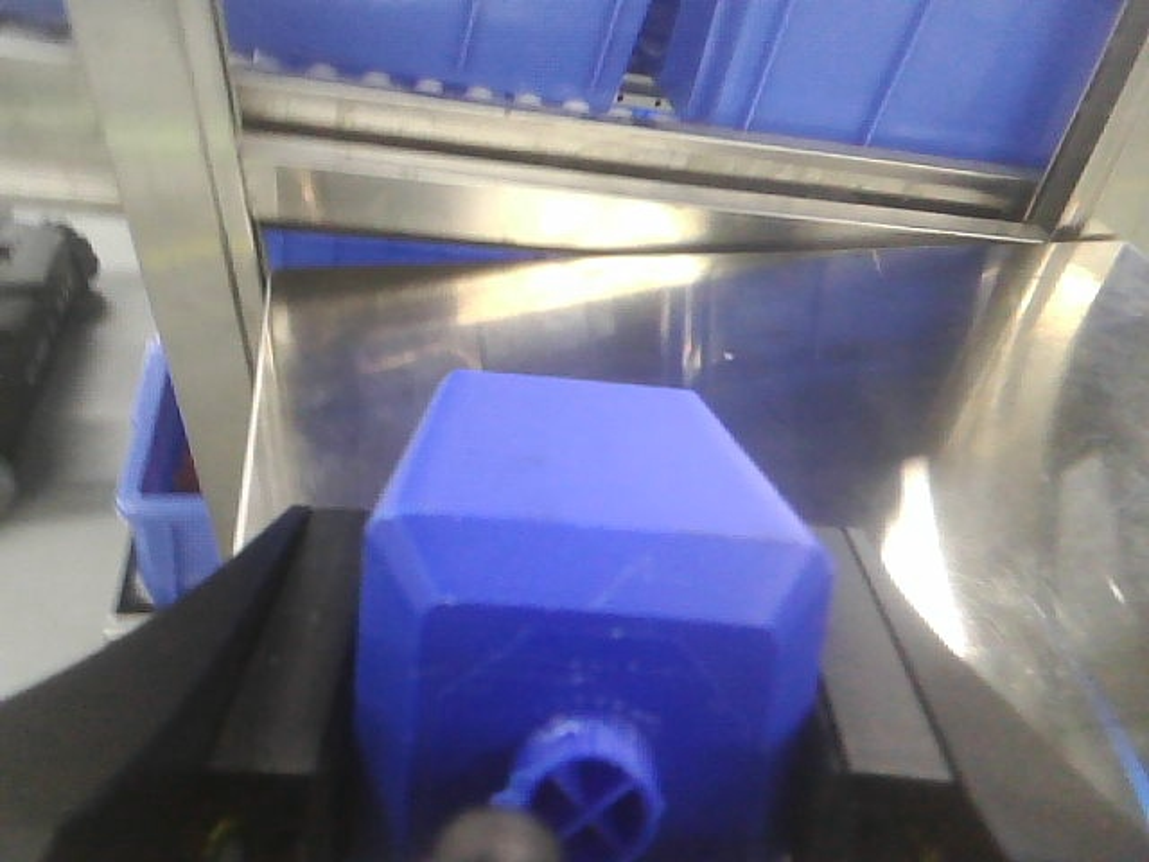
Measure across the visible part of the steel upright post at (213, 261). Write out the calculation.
Real size ≈ 6.6 cm
Opposite edges: (144, 280), (260, 250)
Size in the image = √((260 - 144)² + (280 - 250)²) = 120 px
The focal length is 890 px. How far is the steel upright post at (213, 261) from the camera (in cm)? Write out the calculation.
Depth = focal length · real size / size in the image = 890 · 6.6 / 120 = 49.0 cm
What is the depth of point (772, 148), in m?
0.600
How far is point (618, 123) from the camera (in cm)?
57.3
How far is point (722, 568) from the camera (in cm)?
7.7
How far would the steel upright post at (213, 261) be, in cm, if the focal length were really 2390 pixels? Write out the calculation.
Depth = focal length · real size / size in the image = 2390 · 6.6 / 120 = 131.4 cm
